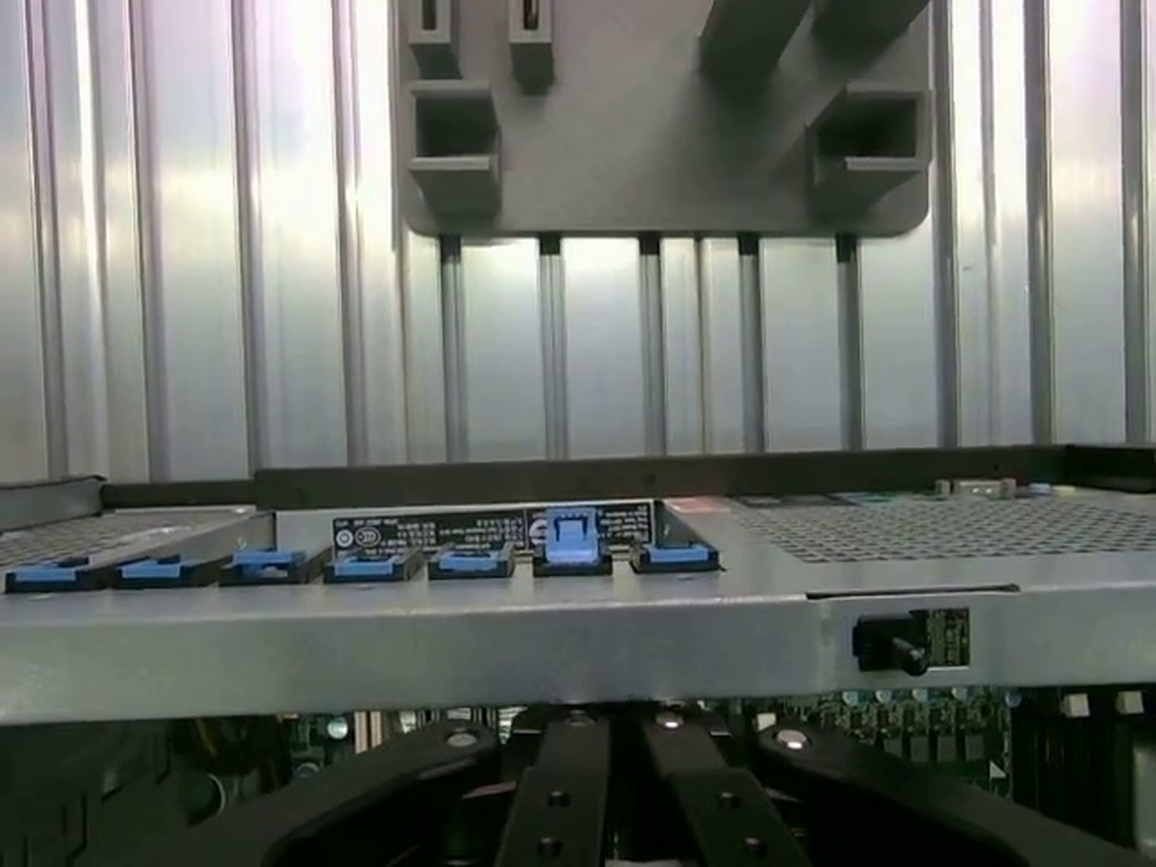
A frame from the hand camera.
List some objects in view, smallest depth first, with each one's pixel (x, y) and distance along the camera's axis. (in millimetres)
1. metal server chassis: [775, 622], 116 mm
2. blue black latch module: [67, 575], 135 mm
3. blue black latch module: [170, 571], 136 mm
4. blue black latch module: [401, 566], 137 mm
5. blue black latch module: [645, 559], 138 mm
6. blue black latch module: [246, 568], 138 mm
7. blue black latch module: [450, 562], 138 mm
8. blue black latch module: [573, 546], 146 mm
9. green circuit board: [963, 734], 268 mm
10. gray plastic bracket panel: [613, 116], 277 mm

